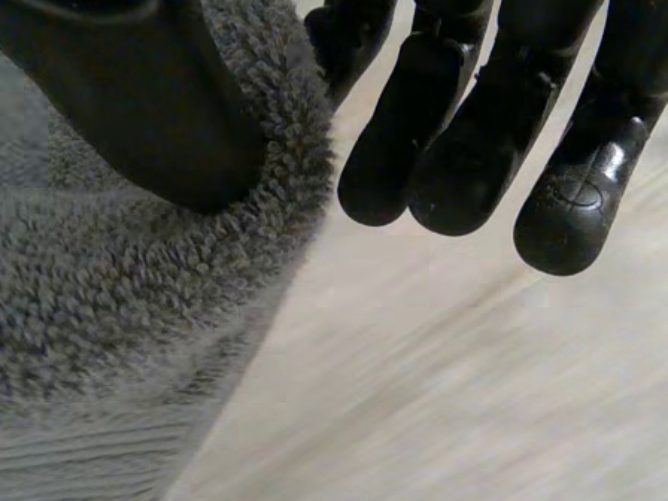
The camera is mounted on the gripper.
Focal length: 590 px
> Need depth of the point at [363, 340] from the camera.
59.3 centimeters
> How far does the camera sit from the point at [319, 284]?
63.2 centimeters
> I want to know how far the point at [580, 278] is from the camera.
61.9 centimeters
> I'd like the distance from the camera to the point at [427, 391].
56.0 centimeters
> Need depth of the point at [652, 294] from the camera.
60.4 centimeters
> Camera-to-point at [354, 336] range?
59.5 centimeters
